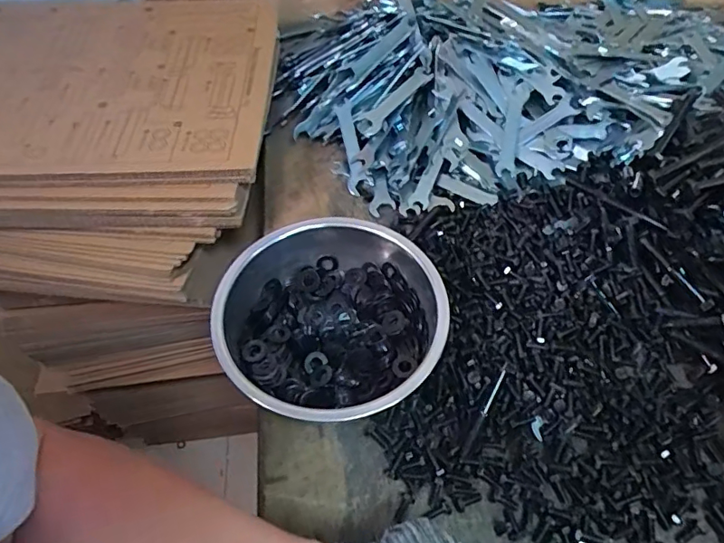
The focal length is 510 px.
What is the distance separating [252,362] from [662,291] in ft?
1.144

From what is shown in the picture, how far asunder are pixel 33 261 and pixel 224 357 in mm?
283

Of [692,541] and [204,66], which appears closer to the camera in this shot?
[692,541]

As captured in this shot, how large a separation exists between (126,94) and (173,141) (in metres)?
0.094

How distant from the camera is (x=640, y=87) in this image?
0.546 m

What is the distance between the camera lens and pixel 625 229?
44.5 centimetres

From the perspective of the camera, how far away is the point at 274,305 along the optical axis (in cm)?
43.3

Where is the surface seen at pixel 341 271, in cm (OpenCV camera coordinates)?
(-1.8, 0.0, 46.0)

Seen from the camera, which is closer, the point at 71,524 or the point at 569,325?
the point at 71,524

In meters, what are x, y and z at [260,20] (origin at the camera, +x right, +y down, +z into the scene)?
(-0.120, -0.296, 0.605)

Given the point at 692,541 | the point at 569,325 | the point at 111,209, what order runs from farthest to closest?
the point at 111,209
the point at 569,325
the point at 692,541

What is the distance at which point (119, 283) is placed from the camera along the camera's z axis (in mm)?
502

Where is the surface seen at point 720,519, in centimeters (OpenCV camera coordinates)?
(24.8, 17.2, 35.5)

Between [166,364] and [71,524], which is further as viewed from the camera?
[166,364]

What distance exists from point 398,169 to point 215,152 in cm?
18.2

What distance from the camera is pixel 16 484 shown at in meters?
0.272

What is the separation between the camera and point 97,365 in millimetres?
746

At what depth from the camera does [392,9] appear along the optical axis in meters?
0.597

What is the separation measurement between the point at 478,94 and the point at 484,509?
0.432 m

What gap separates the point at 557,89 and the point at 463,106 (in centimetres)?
10.7

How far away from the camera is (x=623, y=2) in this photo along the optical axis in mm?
727

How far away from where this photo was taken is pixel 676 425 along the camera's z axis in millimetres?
386

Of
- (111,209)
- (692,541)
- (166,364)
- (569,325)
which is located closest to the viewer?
(692,541)
